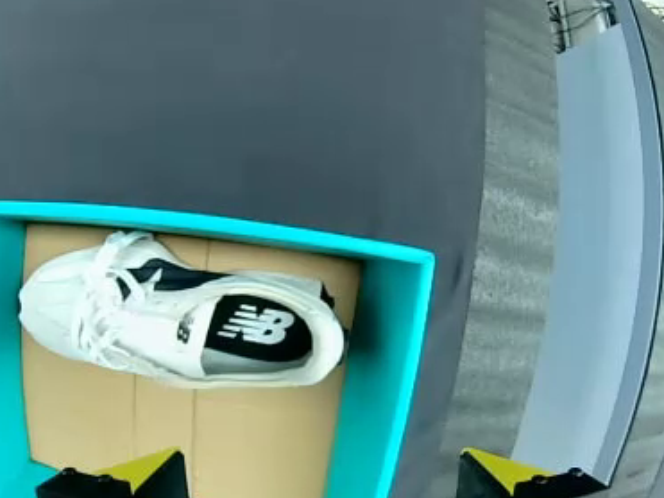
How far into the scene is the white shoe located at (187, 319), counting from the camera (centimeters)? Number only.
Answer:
22.9
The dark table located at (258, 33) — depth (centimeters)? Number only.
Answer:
35.4
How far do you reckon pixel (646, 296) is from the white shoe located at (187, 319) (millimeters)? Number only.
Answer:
717
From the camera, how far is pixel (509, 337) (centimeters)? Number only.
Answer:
40.3
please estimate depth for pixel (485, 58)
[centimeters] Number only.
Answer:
40.5
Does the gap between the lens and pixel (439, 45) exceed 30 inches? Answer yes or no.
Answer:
no
